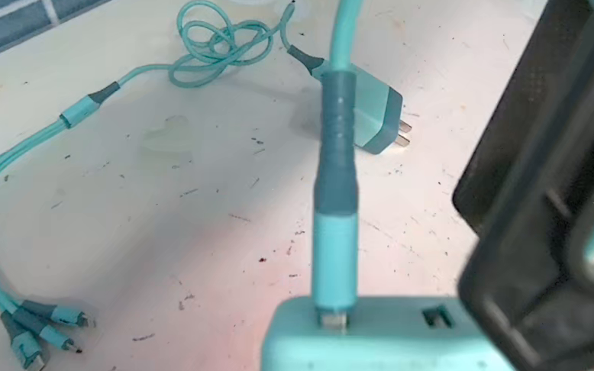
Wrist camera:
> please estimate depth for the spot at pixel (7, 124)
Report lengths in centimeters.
37.7
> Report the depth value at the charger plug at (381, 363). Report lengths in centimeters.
8.3
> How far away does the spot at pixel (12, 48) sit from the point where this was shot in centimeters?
42.1
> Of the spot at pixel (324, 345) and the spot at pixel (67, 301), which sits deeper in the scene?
spot at pixel (67, 301)
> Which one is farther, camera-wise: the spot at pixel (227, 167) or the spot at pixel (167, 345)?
spot at pixel (227, 167)
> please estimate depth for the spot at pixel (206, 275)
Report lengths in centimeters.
30.9
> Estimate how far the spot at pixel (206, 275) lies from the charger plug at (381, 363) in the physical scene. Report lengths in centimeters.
23.5
